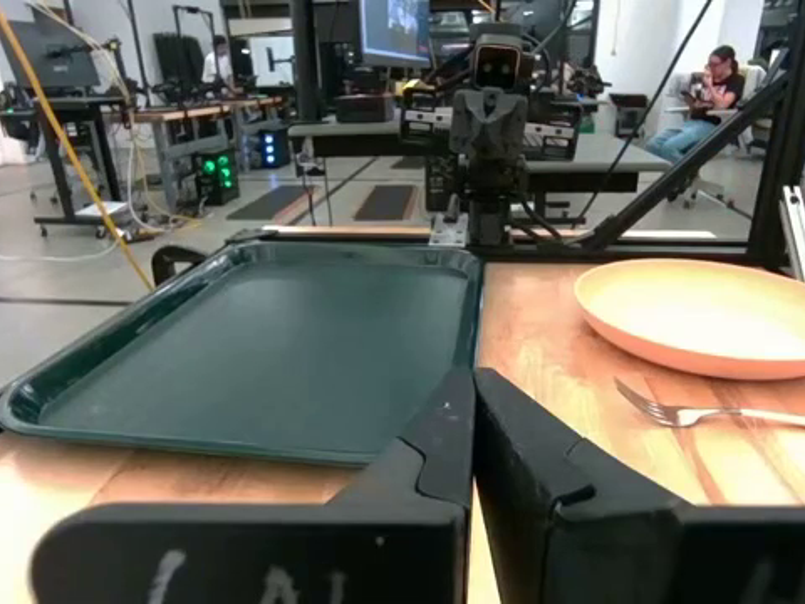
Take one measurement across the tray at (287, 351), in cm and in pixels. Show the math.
Physical size ≈ 36.2 cm
Opposite edges: (69, 345), (472, 358)
Size in pixels = √((472 - 69)² + (358 - 345)²) = 403 px
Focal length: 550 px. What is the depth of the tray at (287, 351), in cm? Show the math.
Distance from the camera = focal length × physical size / size in pixels = 550 × 36.2 / 403 = 49.4 cm
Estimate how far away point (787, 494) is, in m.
0.334
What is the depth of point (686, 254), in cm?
74.0
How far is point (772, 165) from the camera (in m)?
0.679
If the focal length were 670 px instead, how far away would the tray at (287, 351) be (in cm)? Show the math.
Distance from the camera = focal length × physical size / size in pixels = 670 × 36.2 / 403 = 60.2 cm
